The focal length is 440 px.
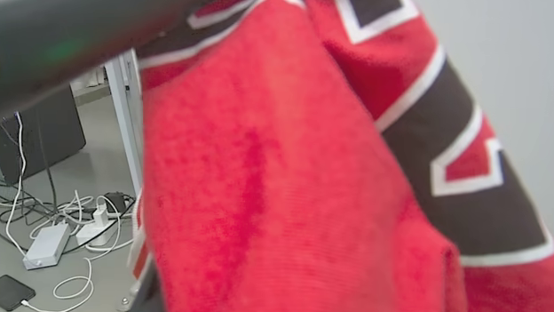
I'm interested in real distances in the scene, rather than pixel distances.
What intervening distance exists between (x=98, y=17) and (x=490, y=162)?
7.9 centimetres

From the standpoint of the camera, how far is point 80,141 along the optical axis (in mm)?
2266

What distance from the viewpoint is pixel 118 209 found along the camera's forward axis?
1.333 metres

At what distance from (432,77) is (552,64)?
574mm

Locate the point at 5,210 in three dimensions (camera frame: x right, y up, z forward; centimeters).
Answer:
(-103.7, -19.8, 150.7)

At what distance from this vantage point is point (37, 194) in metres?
1.667

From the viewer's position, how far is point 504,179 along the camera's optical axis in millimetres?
92

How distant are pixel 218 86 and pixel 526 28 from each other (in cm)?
58.9

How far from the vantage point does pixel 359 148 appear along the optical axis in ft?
0.269

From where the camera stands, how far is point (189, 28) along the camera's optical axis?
0.089 meters

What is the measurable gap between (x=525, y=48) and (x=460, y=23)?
79 millimetres

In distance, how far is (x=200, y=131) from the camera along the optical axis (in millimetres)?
83

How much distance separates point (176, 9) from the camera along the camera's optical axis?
3.37 inches

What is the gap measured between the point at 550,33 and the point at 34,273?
119.7cm

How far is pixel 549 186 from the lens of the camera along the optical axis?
2.045 feet

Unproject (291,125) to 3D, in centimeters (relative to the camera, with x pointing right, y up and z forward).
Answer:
(0.2, 0.5, 7.9)

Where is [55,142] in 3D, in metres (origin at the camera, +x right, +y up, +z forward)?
(-1.110, 0.078, 2.060)

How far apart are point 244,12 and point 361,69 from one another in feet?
0.084
